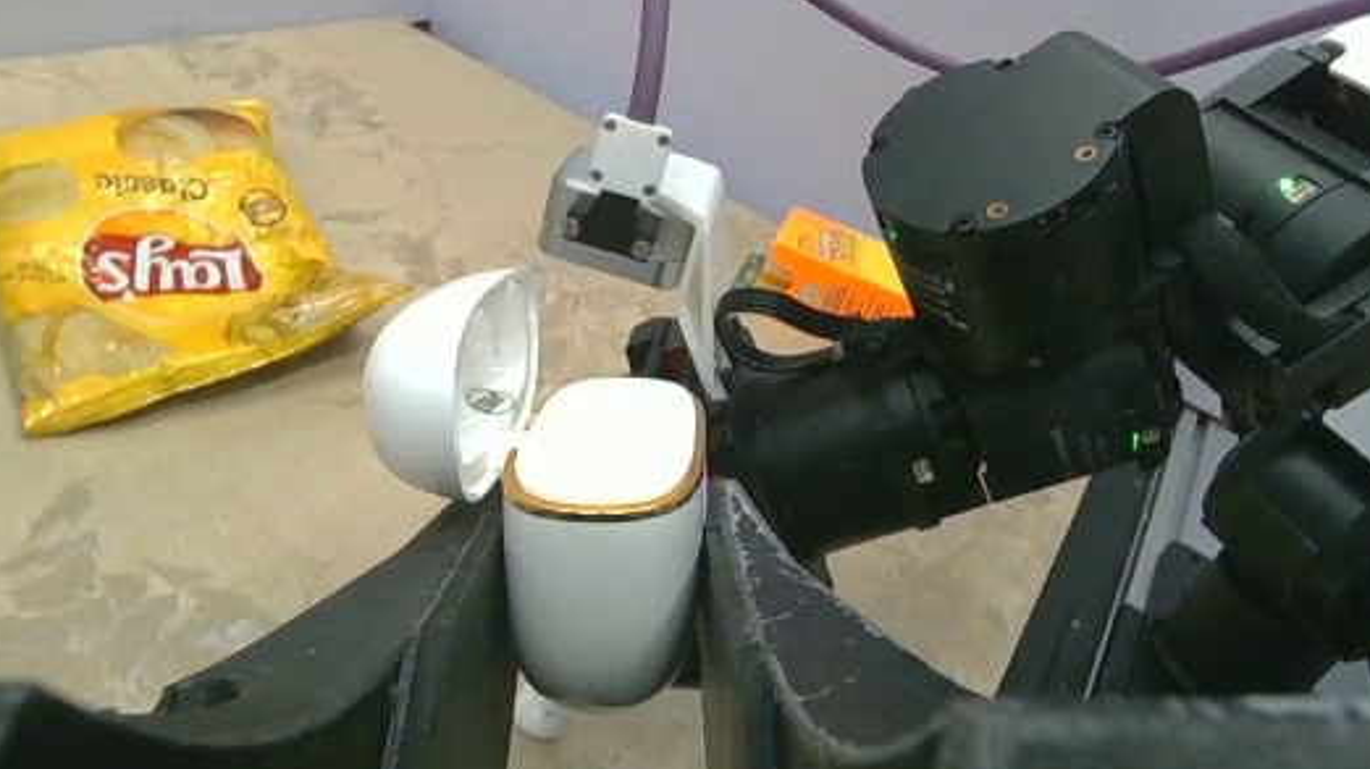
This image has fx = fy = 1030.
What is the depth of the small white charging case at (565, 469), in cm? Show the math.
Actual size ≈ 4.9 cm
Edge pixels: (444, 287), (684, 648)
Size in pixels = sqrt((684 - 444)^2 + (648 - 287)^2) = 433 px
Distance = focal length * actual size / size in pixels = 1030 * 4.9 / 433 = 11.7 cm
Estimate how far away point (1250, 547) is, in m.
0.426
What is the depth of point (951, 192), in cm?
22.3
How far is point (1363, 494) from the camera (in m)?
0.390
